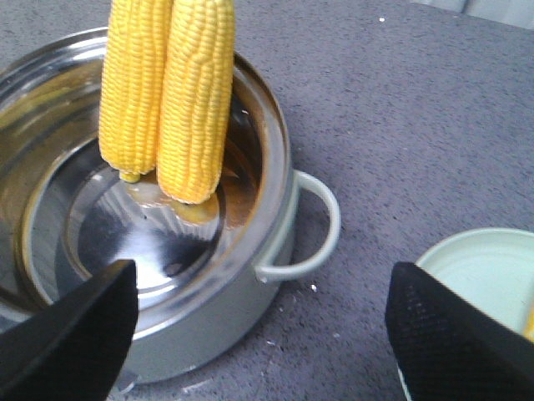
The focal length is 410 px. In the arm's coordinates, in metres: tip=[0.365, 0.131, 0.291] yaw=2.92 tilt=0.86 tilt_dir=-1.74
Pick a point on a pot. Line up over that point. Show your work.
Pot: at (62, 234)
Spot straight below the gripper: (280, 366)
Offset right in the image ≈ -0.179 m
Offset up in the image ≈ 0.097 m
Image right, in the arm's axes = (cos(yaw), sin(yaw)) = (cos(2.92), sin(2.92)) = (-0.976, 0.220)
Image up, in the arm's axes = (-sin(yaw), cos(yaw)) = (-0.220, -0.976)
Move = offset right × image right + offset up × image up = -0.179 × (-0.976, 0.220) + 0.097 × (-0.220, -0.976) = (0.153, -0.134) m
Target = tip + move = (0.365, 0.131) + (0.153, -0.134) = (0.518, -0.003) m
Distance to move = √(0.153² + (-0.134)²) = 0.203 m
Lined up already (within 0.02 m)? 0.203 ≥ 0.02, so no
